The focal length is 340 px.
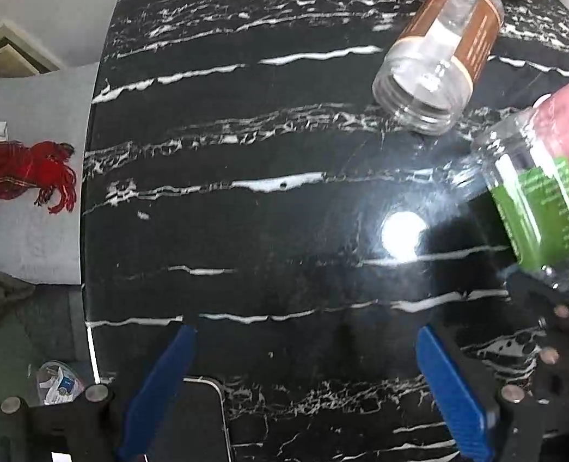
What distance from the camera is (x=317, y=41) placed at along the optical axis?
0.749ft

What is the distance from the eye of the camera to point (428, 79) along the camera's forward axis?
0.526 ft

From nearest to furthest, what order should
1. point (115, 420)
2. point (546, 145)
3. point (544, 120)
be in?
point (115, 420) → point (546, 145) → point (544, 120)

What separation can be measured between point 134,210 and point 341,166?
0.15 metres

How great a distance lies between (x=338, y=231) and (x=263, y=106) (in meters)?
0.10

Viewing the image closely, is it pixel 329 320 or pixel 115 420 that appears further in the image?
pixel 329 320

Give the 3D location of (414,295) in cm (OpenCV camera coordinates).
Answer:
(8.3, 4.1, 20.0)

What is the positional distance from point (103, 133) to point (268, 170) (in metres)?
0.15

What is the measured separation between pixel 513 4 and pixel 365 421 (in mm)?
392

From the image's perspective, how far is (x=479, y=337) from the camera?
0.19 metres

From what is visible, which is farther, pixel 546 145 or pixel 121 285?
pixel 121 285

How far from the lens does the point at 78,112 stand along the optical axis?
0.58m

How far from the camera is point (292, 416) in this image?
20.0 cm

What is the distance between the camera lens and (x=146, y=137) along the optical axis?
23.6cm

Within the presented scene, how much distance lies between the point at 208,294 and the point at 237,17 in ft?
0.73

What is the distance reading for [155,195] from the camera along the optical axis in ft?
0.75

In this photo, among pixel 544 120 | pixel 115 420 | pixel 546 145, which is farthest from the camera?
pixel 544 120

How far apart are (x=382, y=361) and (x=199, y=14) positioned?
1.026 ft

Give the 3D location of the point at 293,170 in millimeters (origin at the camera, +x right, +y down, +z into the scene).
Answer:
(6, -40, 218)

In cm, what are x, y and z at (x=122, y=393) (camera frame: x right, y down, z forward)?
(-4.5, 4.4, 7.6)

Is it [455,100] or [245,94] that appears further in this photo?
[245,94]

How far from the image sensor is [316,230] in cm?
21.2

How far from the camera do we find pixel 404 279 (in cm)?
20.2
